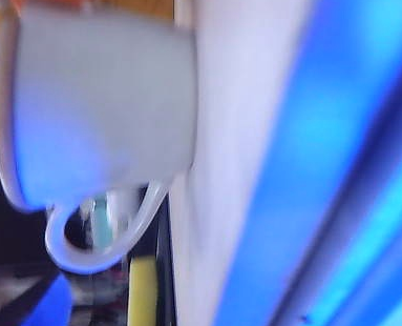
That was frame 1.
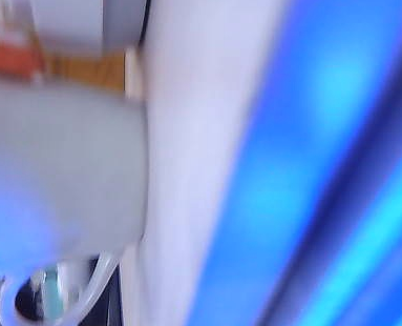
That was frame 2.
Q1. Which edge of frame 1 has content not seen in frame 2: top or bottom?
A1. bottom

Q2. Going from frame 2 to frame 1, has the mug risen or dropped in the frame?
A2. risen

